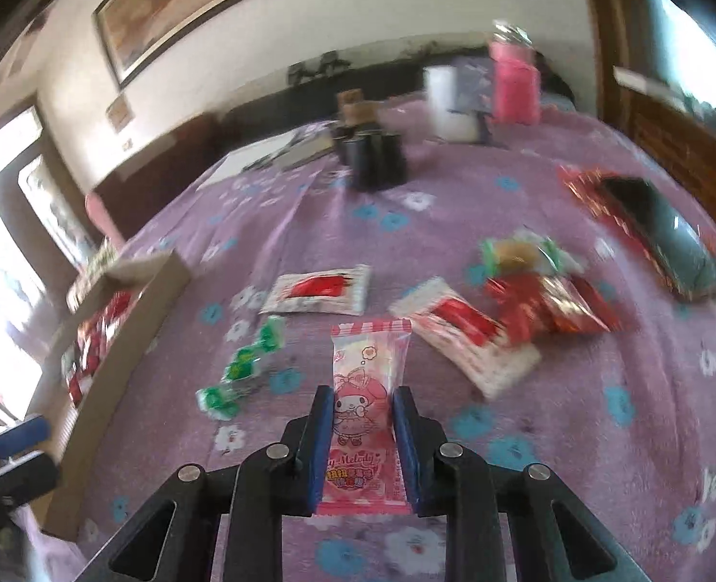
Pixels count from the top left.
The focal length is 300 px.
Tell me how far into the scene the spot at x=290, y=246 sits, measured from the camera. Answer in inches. 9.9 in, roughly.
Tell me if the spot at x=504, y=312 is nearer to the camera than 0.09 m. No
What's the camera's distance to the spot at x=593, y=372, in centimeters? Maybe 11.1 cm.
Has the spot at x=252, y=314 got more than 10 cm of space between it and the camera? Yes
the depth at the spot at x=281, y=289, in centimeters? Somewhere near 21.5 cm.
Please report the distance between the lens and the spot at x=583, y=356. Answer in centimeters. That's 11.9 cm.
